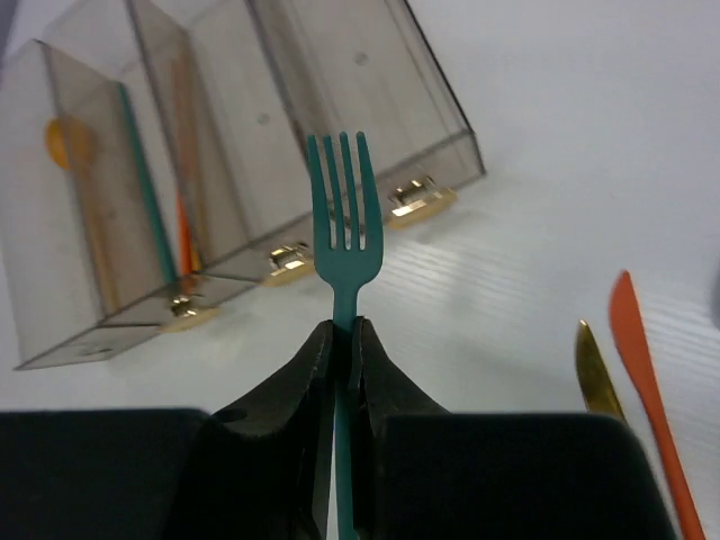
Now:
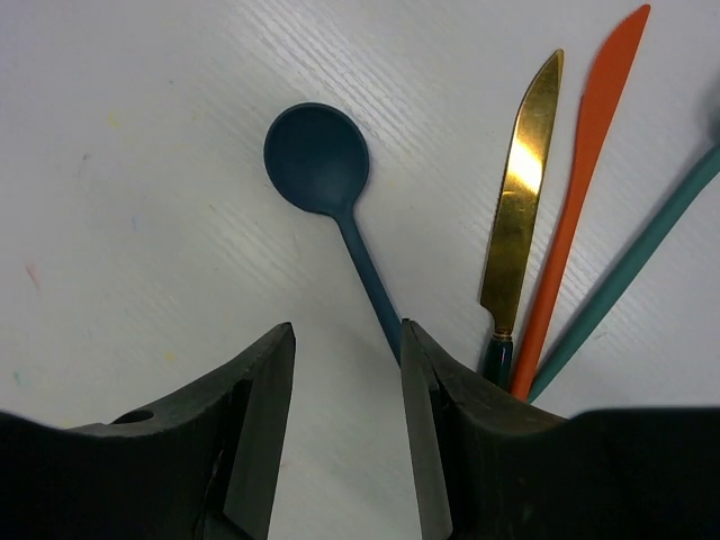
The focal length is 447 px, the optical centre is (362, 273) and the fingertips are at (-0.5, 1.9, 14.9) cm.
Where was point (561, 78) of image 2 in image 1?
[594, 338]
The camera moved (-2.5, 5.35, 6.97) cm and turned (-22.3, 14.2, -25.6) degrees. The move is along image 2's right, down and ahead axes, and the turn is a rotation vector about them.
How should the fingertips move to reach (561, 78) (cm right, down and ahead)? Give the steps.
In image 1: (594, 338)
Lens distortion: small
With the camera's turn undone = (594, 338) rotated by (22.3, -14.2, 25.6) degrees = (459, 231)
Parallax in y = 231 - 78 = 153 px
Pixels from centre = 231 - 273 = -42 px
Depth = (focal length * move down - pixels from centre * move ahead) / parallax = (447 * 5.35 - (-42) * 6.97) / 153 = (2391.45 - (-292.74)) / 153 = 2684.19 / 153 = 17.5 cm
Right of the camera = (x - centre x) * depth / focal length = (561 - 362) * 17.5 / 447 = 7.8 cm
Down from the camera = (y - centre y) * depth / focal length = (78 - 273) * 17.5 / 447 = -7.6 cm
Offset = (right, down, depth) - fingertips = (7.8, -7.6, 17.5) - (-0.5, 1.9, 14.9) = (8.3, -9.5, 2.6) cm
Is that point where the fingertips would close? no
